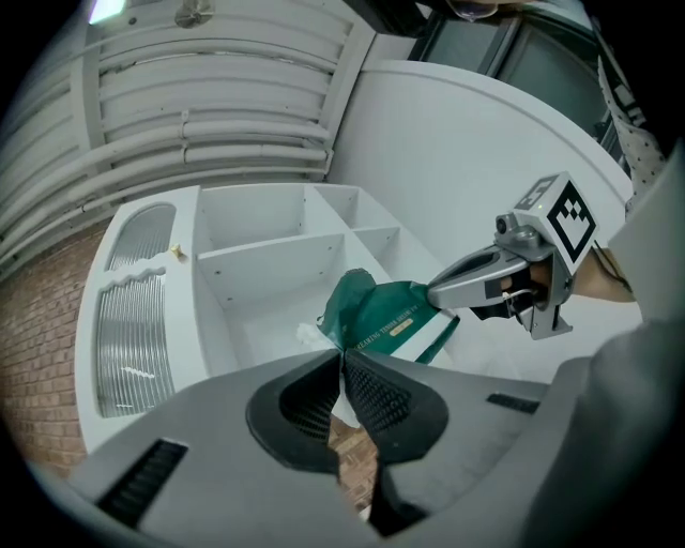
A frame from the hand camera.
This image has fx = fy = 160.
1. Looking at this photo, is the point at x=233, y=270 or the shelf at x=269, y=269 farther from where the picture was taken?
The shelf at x=269, y=269
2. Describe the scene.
A gripper with dark ridged fingertips is in the foreground, and another gripper with a black-and-white marker is on the right, near a green packet with gold lettering. Behind them is a white cabinet with empty compartments and a ribbed glass door. White pipes run along the panelled surface, and there is brick on the left.
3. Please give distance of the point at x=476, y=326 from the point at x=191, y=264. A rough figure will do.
832 mm
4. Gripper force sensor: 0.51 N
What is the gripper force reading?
The gripper force sensor reads 0.51 N.
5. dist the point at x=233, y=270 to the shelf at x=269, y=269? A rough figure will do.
93 mm
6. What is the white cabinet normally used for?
It is normally used for storing or displaying household items.
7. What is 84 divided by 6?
It's 14.
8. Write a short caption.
Grippers handling a green packet by a white cabinet
